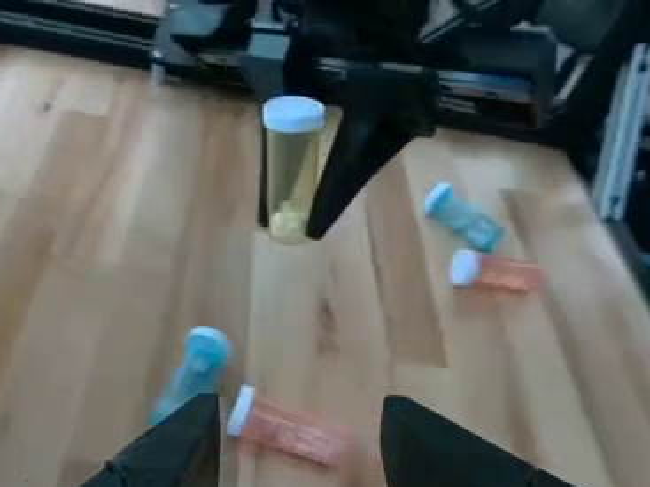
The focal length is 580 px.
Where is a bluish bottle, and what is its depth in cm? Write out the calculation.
Position in the image: (193, 363)
Edges: (175, 372), (215, 391)
Span in the image = sqrt((215 - 175)^2 + (391 - 372)^2) = 44 px
Physical span: about 2.5 cm
Distance from the camera = focal length * physical span / span in the image = 580 * 2.5 / 44 = 33.0 cm
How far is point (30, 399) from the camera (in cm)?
30.3
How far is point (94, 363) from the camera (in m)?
0.324
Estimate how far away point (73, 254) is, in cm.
37.3
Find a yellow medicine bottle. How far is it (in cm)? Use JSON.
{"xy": [291, 169], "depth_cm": 26.4}
